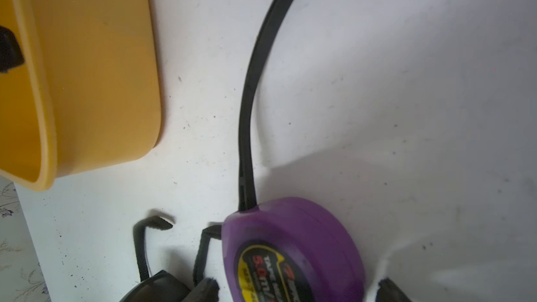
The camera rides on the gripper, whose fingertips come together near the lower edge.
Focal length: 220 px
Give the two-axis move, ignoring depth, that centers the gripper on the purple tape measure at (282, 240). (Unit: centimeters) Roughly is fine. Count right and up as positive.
(+0, +3)

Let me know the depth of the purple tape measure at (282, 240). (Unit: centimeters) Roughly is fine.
8

